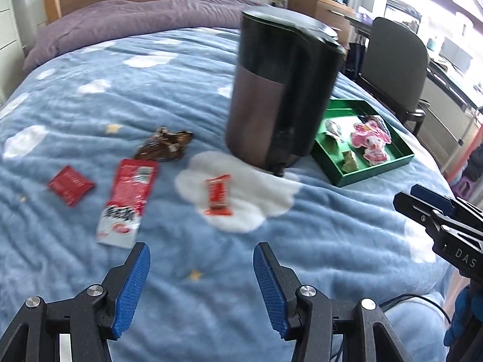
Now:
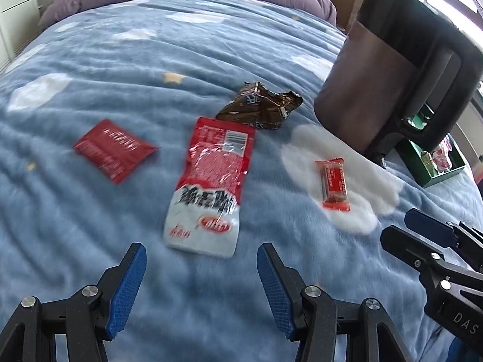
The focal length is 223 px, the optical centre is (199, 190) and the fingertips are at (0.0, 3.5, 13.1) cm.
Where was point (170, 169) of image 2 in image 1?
[102, 196]
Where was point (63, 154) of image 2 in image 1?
[42, 190]
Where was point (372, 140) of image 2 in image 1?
[266, 154]
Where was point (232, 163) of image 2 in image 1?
[138, 189]
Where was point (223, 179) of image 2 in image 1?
[132, 200]
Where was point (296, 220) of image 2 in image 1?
[178, 224]
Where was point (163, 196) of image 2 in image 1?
[96, 213]
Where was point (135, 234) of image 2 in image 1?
[81, 237]
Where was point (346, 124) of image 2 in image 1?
[242, 145]
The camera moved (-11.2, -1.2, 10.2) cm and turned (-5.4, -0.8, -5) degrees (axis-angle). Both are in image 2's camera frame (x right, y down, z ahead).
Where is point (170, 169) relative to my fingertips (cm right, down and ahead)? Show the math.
In image 1: (102, 196)
Lens distortion: too large to triangulate
Depth by eye ≈ 20.6 cm
Right of the camera = (x - centre x) * depth / focal length = (170 - 199) * 20.6 / 223 = -2.7 cm
Down from the camera = (y - centre y) * depth / focal length = (169 - 190) * 20.6 / 223 = -1.9 cm
Offset = (right, down, depth) - fingertips = (-2.7, -1.9, 20.6) - (0.0, 3.5, 13.1) = (-2.7, -5.4, 7.5) cm
Between the fingers? no
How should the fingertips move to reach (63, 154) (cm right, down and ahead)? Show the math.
In image 1: (42, 190)
Lens distortion: too large to triangulate
Depth by eye ≈ 21.2 cm
Right of the camera ≈ -15.1 cm
Down from the camera ≈ -4.0 cm
Offset = (right, down, depth) - fingertips = (-15.1, -4.0, 21.2) - (0.0, 3.5, 13.1) = (-15.1, -7.5, 8.1) cm
Between the fingers? no
